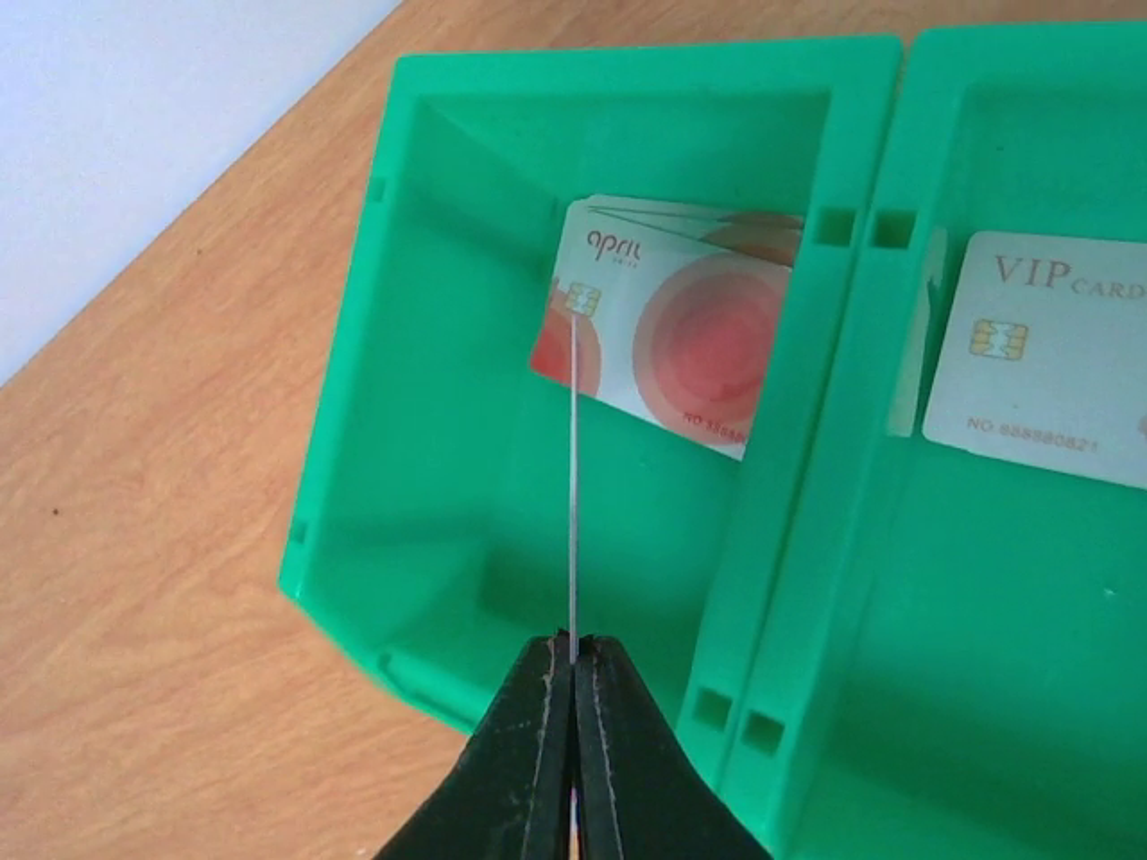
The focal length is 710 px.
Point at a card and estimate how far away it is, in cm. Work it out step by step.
Location: (1042, 375)
Edges: (1034, 465), (1053, 236)
Size in pixels = √((1053 − 1034)² + (465 − 236)²) = 230 px
Physical size ≈ 5.5 cm
Depth = focal length × physical size ÷ size in pixels = 710 × 5.5 ÷ 230 = 17.0 cm
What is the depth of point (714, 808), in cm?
5.5
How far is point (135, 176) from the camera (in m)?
0.321
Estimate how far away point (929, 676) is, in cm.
17.6
